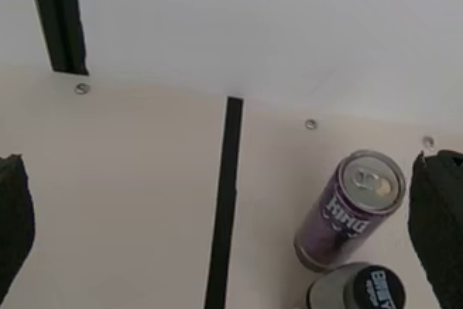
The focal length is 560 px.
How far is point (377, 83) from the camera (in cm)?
59.5
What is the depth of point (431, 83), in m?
0.59
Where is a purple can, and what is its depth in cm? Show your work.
Location: (364, 191)
Edges: (325, 189), (368, 233)
Size in the image = √((368 − 325)² + (233 − 189)²) = 62 px
Physical size ≈ 4.9 cm
Distance = focal length × physical size ÷ size in the image = 560 × 4.9 ÷ 62 = 44.3 cm
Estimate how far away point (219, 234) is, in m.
0.55
